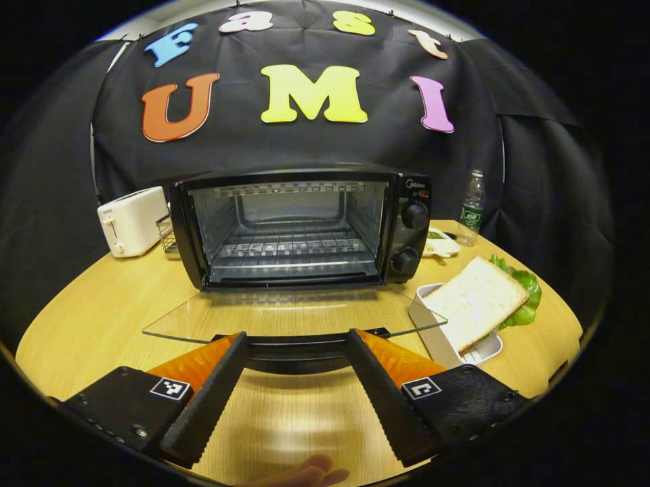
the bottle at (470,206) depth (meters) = 0.40
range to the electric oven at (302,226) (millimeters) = 438
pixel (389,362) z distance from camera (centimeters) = 10
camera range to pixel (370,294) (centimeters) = 29
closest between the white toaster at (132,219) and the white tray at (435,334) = white tray
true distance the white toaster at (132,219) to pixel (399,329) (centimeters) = 54
